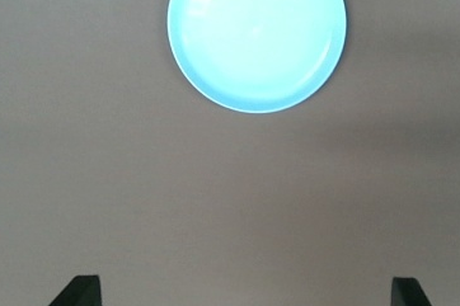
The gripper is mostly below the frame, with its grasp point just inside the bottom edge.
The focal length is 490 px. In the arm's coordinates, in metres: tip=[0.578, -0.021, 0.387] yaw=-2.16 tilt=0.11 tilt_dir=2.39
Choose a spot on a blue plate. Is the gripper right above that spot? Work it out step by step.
Blue plate: at (257, 17)
Where the gripper would land: (273, 108)
Error right in the image ≈ -0.015 m
Error up in the image ≈ 0.097 m
Image right, in the arm's axes = (cos(yaw), sin(yaw)) = (cos(-2.16), sin(-2.16)) = (-0.556, -0.831)
Image up, in the arm's axes = (-sin(yaw), cos(yaw)) = (0.831, -0.556)
Move = error right · image right + error up · image up = -0.015 · (-0.556, -0.831) + 0.097 · (0.831, -0.556) = (0.089, -0.041) m
New position = tip + move = (0.578, -0.021) + (0.089, -0.041) = (0.667, -0.062) m
Distance to move = √(0.089² + (-0.041)²) = 0.098 m
Lined up (within 0.02 m)? 0.098 ≥ 0.02, so no
